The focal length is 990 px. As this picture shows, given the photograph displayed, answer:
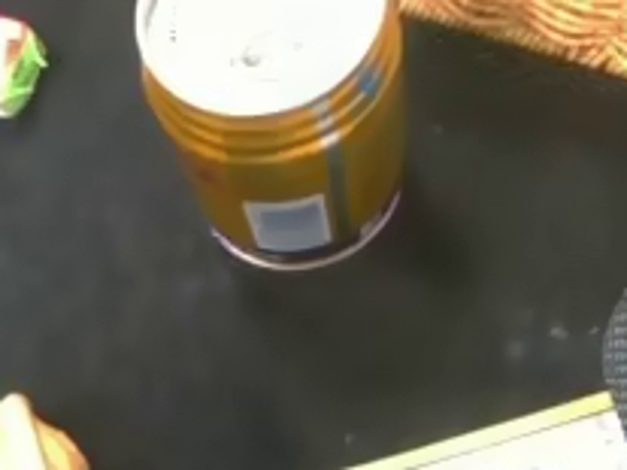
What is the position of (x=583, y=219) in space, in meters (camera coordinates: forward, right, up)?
(0.301, 0.077, 0.003)

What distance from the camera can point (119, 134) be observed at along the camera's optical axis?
0.33 metres

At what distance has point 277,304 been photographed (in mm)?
299

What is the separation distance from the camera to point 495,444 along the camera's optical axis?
252mm

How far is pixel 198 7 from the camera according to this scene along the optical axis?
0.24 meters

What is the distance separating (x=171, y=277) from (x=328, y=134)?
0.289 feet

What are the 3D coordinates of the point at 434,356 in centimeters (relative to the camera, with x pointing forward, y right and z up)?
(28.8, 3.4, -3.5)

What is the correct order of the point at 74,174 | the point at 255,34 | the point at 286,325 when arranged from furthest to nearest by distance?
the point at 74,174 > the point at 286,325 > the point at 255,34

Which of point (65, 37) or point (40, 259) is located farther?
point (65, 37)

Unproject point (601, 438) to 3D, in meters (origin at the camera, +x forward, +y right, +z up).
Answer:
(0.248, 0.070, -0.050)

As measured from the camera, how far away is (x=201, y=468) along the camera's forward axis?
28.2 cm

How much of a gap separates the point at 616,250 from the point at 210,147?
0.418 ft

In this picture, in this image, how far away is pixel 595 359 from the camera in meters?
0.28

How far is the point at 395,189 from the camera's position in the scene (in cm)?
29.8

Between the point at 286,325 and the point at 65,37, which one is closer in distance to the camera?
the point at 286,325

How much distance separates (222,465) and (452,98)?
0.13 meters

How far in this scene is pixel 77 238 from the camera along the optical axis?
315mm

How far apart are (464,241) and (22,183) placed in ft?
0.47

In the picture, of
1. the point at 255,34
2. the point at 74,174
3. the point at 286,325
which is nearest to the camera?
the point at 255,34

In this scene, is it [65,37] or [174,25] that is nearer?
[174,25]

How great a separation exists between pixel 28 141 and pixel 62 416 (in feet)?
0.32

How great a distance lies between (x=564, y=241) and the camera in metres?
0.30

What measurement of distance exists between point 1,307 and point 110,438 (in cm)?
5.8
